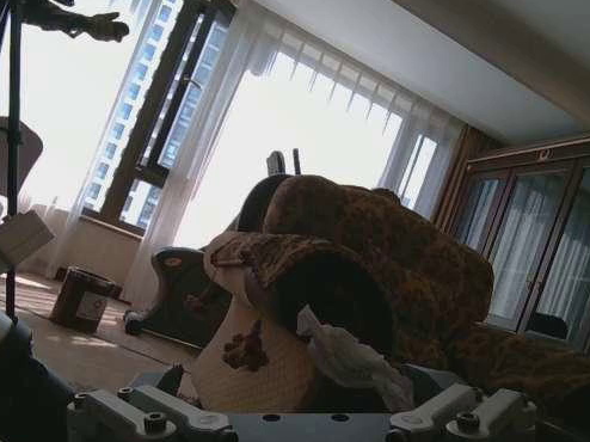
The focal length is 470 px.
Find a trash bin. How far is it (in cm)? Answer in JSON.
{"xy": [81, 299], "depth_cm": 207.8}
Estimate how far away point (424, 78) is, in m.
3.34
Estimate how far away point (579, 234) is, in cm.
266.9
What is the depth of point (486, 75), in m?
3.01
